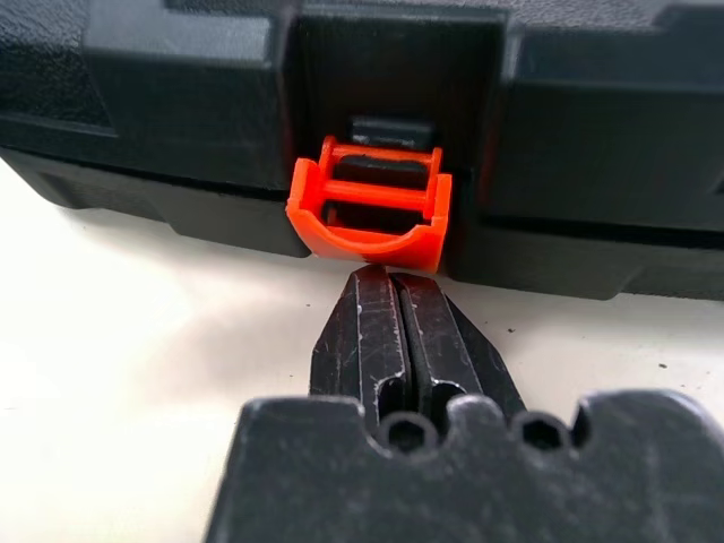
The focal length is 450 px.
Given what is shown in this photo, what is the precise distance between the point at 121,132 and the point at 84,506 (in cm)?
7.5

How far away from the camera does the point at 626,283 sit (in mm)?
95

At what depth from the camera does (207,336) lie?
11.0cm

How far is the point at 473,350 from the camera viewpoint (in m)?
0.07

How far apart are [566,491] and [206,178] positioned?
0.08 meters

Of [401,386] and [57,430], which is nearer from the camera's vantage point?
[401,386]

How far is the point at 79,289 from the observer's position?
122 mm

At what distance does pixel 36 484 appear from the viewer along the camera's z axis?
93 mm

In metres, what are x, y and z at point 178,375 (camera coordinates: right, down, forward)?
(-0.042, 0.025, 0.106)

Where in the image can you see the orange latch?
[369,215]

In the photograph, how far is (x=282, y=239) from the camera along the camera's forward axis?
4.42 inches

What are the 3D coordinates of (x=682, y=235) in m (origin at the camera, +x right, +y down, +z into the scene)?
(0.058, -0.006, 0.079)

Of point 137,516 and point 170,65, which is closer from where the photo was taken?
point 170,65

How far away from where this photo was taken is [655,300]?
0.338 ft

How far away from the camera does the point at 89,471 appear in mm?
94

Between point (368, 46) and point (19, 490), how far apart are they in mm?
110

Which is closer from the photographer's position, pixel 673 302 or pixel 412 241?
pixel 412 241
